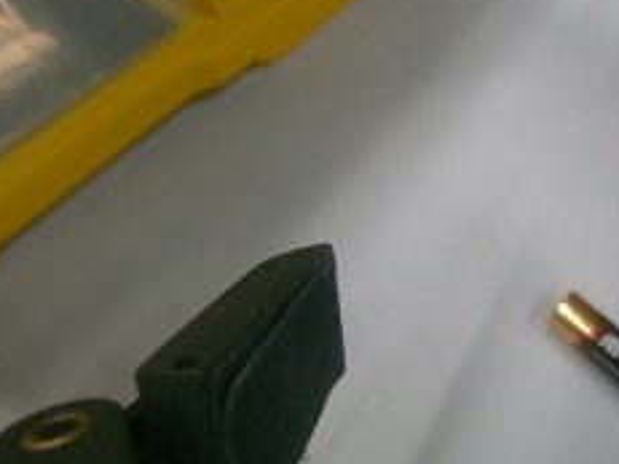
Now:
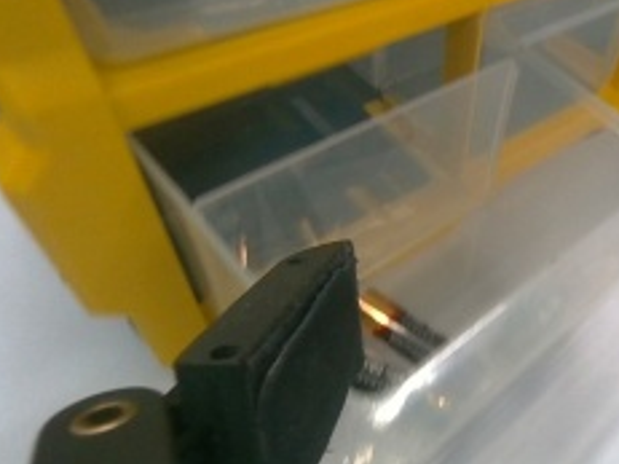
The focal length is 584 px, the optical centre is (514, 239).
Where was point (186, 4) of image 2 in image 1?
out of view
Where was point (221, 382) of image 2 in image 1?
on the gripper
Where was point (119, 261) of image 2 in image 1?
out of view
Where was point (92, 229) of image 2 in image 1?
out of view
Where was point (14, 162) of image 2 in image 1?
out of view
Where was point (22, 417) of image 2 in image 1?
out of view
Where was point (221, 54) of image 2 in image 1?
out of view
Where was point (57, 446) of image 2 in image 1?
on the gripper
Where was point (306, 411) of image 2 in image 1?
on the gripper
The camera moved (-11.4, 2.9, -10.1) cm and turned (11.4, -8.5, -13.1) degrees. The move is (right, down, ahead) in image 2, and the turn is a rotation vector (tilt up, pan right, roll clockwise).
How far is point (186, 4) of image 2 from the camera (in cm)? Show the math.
Same point in image 1: out of view, so can't triangulate
Estimated depth ≈ 13.6 cm
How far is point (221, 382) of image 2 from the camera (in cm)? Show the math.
Same point in image 1: it moves with the camera, so can't triangulate
Estimated depth ≈ 6.3 cm
